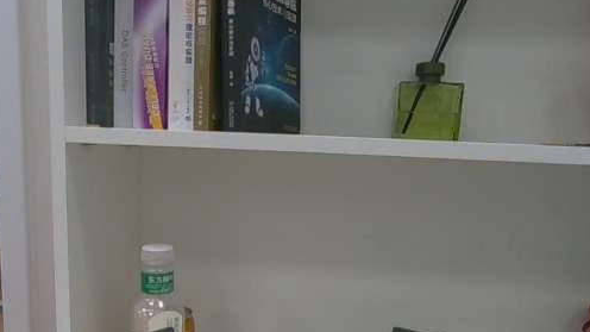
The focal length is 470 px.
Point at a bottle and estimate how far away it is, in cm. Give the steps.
Position in the image: (428, 110)
Opposite edges: (397, 97), (462, 104)
Apparent size = √((462 - 397)² + (104 - 97)²) = 65 px
Real size ≈ 9.1 cm
Distance = focal length · real size / apparent size = 470 · 9.1 / 65 = 65.8 cm
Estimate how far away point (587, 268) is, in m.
0.719
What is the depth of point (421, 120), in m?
0.676
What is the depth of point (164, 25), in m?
0.561
